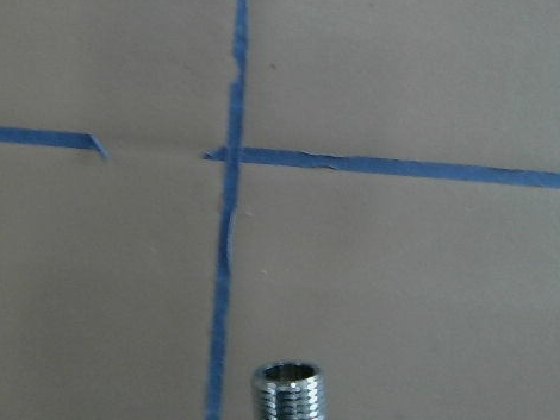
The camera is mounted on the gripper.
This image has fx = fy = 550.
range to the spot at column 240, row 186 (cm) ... 34.6
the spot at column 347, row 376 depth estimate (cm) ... 35.0
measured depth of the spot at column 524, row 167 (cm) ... 35.2
